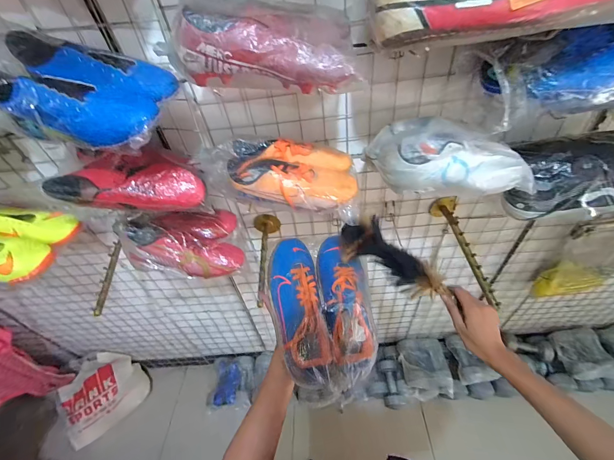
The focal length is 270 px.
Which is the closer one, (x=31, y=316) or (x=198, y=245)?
(x=198, y=245)

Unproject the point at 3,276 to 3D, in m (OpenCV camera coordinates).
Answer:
(-0.657, 0.102, 0.602)

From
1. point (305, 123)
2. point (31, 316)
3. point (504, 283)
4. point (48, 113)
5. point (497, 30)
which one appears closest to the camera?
point (497, 30)

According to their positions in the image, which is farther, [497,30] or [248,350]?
[248,350]

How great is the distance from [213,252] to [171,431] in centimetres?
123.7

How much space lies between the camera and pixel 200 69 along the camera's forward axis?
367mm

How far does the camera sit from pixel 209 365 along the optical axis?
4.900 ft

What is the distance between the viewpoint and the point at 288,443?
121.3 centimetres

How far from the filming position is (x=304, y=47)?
354 mm

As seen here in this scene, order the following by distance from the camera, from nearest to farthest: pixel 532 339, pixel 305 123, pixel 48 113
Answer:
1. pixel 48 113
2. pixel 305 123
3. pixel 532 339

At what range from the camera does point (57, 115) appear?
1.274ft

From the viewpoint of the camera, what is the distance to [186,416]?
137.0 centimetres

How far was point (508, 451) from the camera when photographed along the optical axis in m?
1.134

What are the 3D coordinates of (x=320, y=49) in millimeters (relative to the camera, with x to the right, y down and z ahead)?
(18, -233, 355)

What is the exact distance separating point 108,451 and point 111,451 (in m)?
0.013

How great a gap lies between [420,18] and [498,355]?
0.507 m

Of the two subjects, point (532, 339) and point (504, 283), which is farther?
point (532, 339)

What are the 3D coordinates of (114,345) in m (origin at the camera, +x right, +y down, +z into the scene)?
(-0.921, 0.556, 1.324)

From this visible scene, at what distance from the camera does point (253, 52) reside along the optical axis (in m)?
0.350

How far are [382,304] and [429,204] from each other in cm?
55.9

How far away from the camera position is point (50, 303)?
1.118m

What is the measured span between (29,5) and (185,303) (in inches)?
36.69

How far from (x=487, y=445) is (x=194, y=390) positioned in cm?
139.4
